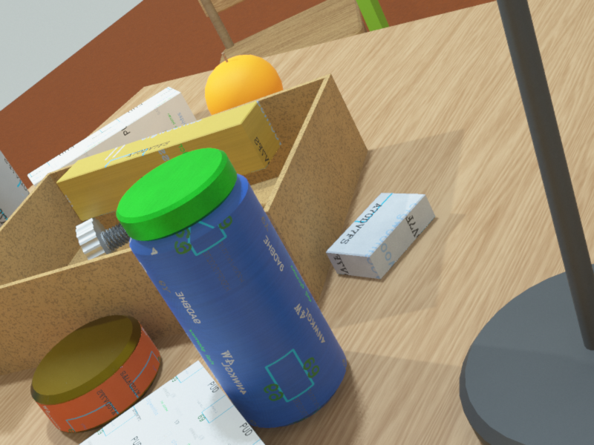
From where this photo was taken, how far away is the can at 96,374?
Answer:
roughly 0.574m
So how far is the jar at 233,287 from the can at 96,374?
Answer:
roughly 0.168m
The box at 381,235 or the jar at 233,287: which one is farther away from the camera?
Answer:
the box
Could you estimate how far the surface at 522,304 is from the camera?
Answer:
roughly 0.469m
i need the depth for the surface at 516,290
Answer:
roughly 0.511m
